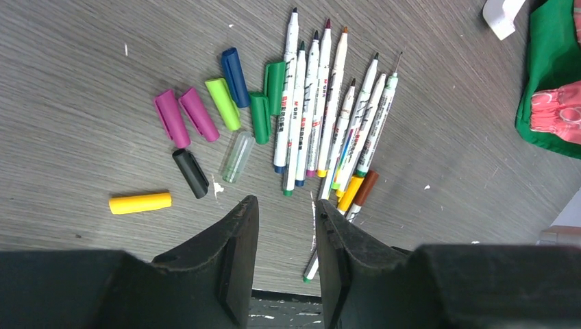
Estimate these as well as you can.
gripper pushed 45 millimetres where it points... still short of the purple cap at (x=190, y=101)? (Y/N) Y
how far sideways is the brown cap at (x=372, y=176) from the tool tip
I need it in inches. Taken left-right from the claw, the brown cap at (x=372, y=176) is located 3.6 inches right.
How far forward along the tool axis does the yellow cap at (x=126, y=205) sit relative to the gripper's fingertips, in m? In the gripper's forward direction, the gap from the tips to the yellow cap at (x=126, y=205) measures 0.033 metres.
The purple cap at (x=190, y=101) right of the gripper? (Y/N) N
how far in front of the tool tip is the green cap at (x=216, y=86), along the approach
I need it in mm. The forward offset of the green cap at (x=216, y=86) from the gripper's fingertips along the gripper's axis is 93 millimetres.
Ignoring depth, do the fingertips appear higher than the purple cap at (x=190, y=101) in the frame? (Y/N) N.
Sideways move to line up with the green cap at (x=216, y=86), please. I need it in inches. Measured left/right from the fingertips, the green cap at (x=216, y=86) sits 1.9 inches left.
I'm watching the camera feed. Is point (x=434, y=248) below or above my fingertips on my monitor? In the picture, point (x=434, y=248) is below the fingertips.
